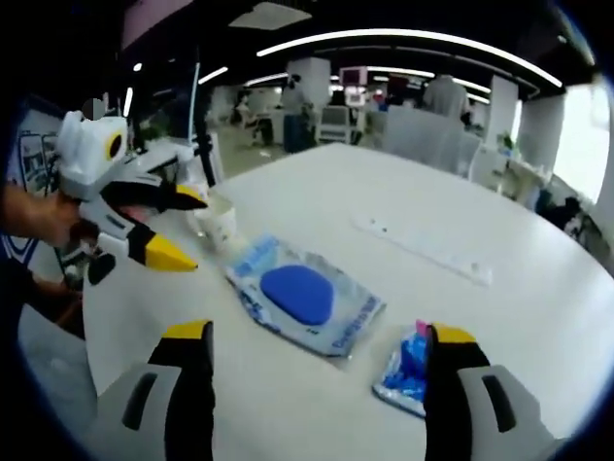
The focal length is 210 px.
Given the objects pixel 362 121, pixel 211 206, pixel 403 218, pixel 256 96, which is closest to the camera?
pixel 211 206

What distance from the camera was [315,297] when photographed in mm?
256

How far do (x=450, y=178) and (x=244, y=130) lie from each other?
14.657 ft

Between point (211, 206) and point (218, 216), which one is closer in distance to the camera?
point (218, 216)

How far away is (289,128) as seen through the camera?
3.204 meters

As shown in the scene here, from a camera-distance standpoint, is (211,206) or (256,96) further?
(256,96)

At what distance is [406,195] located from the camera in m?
0.507

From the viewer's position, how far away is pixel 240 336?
22.3 cm

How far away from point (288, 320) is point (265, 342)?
40 mm

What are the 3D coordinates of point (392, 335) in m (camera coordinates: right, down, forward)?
(0.103, 0.128, 0.214)

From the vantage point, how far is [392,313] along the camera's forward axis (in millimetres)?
239

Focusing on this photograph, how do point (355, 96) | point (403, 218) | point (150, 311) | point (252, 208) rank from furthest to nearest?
point (355, 96), point (252, 208), point (403, 218), point (150, 311)

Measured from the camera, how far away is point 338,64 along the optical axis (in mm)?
4080

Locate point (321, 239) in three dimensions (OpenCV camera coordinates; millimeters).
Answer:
(25, 17, 370)

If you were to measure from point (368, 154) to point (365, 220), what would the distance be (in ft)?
1.790

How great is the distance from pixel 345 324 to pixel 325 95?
5.319 m

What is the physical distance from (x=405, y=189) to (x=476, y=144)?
1.549 meters

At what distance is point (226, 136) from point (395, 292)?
5.242 m

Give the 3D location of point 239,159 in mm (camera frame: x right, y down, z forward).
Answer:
(-1201, -1263, 3363)

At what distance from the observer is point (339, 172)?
2.099ft

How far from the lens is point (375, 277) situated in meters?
0.293

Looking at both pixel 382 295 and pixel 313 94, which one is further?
pixel 313 94

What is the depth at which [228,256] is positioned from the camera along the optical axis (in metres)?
0.340
